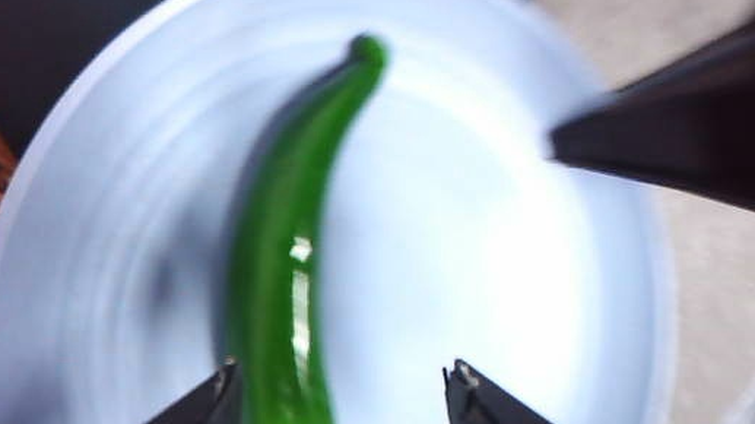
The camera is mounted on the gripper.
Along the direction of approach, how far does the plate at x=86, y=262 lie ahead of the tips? 0.055 meters
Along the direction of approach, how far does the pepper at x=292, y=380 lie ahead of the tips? 0.046 meters
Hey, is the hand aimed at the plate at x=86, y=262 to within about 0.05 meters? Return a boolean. false
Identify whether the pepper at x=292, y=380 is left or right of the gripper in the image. left
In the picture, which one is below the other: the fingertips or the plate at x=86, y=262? the fingertips
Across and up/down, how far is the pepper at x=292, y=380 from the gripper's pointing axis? left: 0.015 meters; down: 0.028 meters
